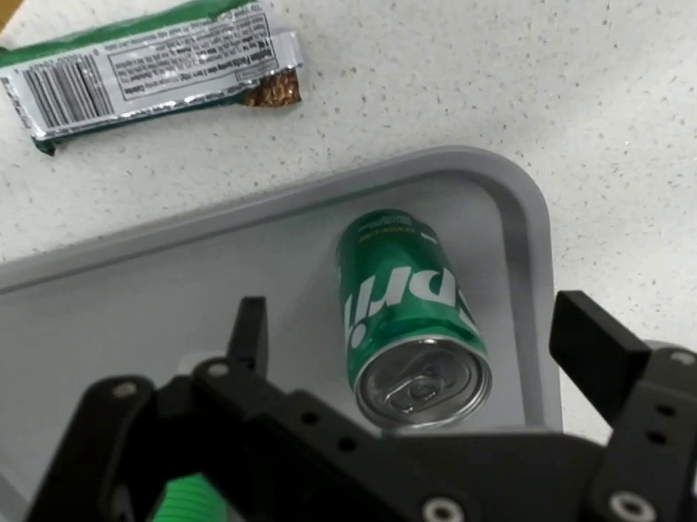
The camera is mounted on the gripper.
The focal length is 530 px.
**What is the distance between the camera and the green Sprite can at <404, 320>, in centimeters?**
about 20.5 centimeters

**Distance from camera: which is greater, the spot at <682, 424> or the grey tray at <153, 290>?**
the grey tray at <153, 290>

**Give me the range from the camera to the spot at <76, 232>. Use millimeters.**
about 280 millimeters

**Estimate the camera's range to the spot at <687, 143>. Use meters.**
about 0.284 meters

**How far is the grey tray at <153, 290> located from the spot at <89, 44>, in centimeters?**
about 13.9 centimeters

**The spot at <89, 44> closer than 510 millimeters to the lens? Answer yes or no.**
yes

